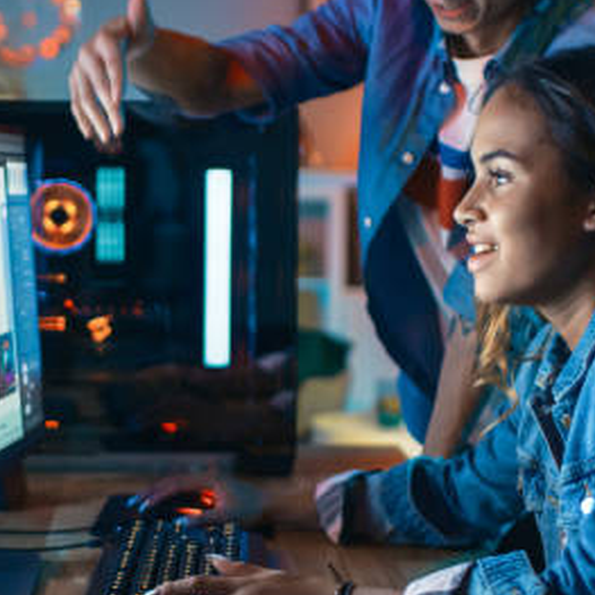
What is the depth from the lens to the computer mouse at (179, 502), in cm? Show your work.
Opposite edges: (138, 509), (215, 500)
Actual size across the view ≈ 8.2 cm
Size in the image = √((215 - 138)² + (509 - 500)²) = 78 px
Focal length ≈ 1050 px
Distance from the camera = focal length × actual size / size in the image = 1050 × 8.2 / 78 = 110.4 cm
